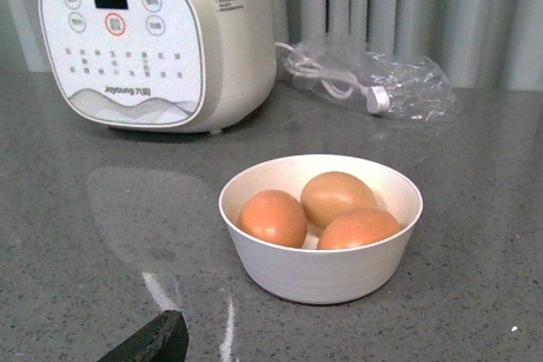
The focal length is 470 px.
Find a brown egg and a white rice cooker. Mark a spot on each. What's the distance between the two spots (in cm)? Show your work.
Brown egg: pixel (273, 217), depth ≈ 27.0 cm
White rice cooker: pixel (156, 20), depth ≈ 40.0 cm
Difference in the image plane ≈ 20.6 cm
Depth difference = 40.0 - 27.0 = 13.0 cm
Total distance = √(difference in the image plane² + depth difference²) = √(20.6² + 13.0²) = 24.4 cm
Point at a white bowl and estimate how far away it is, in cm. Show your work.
Pixel: (304, 274)
Edges: (229, 229), (412, 229)
Size in the image = 412 - 229 = 183 px
Real size ≈ 9.7 cm
Depth = focal length × real size / size in the image = 470 × 9.7 / 183 = 24.9 cm
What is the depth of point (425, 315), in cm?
26.0
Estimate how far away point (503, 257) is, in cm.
30.9
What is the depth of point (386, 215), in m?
0.271
